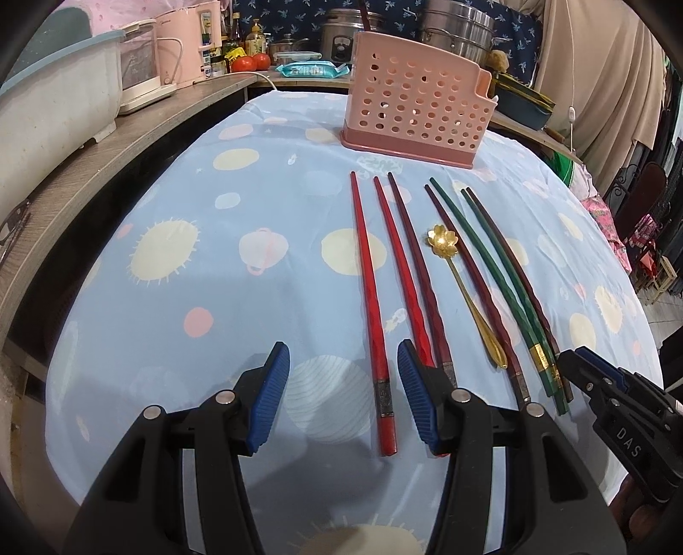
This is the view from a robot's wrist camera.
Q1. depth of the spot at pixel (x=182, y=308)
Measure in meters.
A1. 0.142 m

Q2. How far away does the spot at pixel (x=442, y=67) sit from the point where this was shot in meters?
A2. 0.203 m

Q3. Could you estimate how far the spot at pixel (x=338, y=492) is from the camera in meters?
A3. 0.092 m

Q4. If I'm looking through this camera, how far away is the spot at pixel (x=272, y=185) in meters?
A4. 0.226 m

